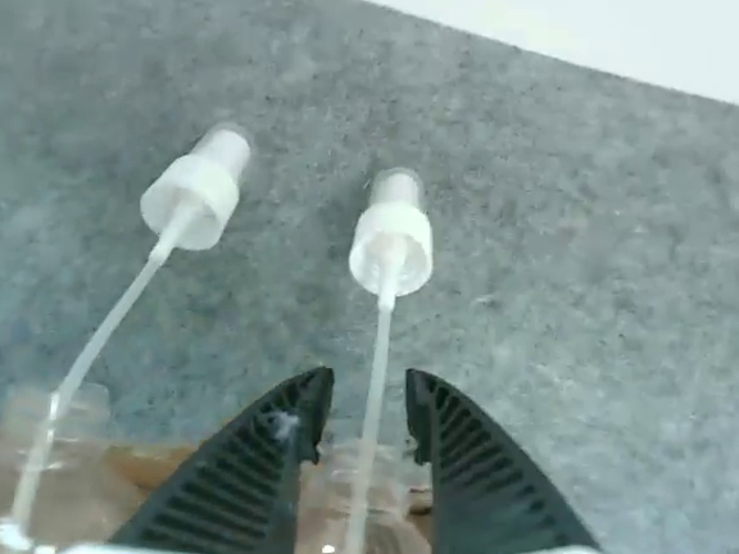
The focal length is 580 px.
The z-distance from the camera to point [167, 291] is 18 cm.
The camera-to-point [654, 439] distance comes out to 17 cm.
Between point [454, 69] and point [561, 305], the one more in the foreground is point [561, 305].
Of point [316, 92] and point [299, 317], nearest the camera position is point [299, 317].
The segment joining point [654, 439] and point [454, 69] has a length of 15 cm.
